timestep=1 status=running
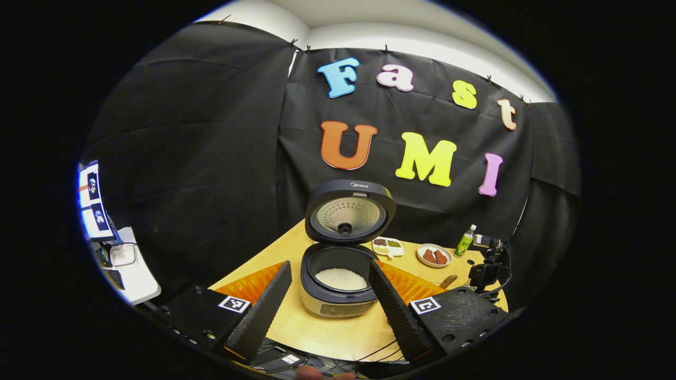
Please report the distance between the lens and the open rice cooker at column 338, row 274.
475 mm
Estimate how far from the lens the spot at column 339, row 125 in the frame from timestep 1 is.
855 mm
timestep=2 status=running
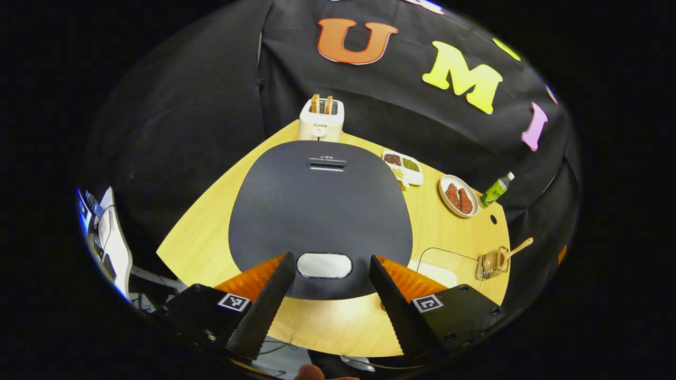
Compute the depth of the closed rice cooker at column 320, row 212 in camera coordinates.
174 mm
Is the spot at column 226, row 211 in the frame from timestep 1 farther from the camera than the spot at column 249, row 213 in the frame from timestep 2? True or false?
True
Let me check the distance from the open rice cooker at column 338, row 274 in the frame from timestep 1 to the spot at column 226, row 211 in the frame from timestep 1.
708 mm
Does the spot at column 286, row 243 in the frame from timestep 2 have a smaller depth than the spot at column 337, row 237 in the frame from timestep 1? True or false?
True
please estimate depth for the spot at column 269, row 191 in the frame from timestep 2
178 mm
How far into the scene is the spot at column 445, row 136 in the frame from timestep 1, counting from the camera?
743 mm
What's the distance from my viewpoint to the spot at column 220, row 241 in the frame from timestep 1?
780 mm
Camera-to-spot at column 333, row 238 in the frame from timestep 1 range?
478 mm
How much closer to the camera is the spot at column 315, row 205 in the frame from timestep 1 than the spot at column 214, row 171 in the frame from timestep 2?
361 mm
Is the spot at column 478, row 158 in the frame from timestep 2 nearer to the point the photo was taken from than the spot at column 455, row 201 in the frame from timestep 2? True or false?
False
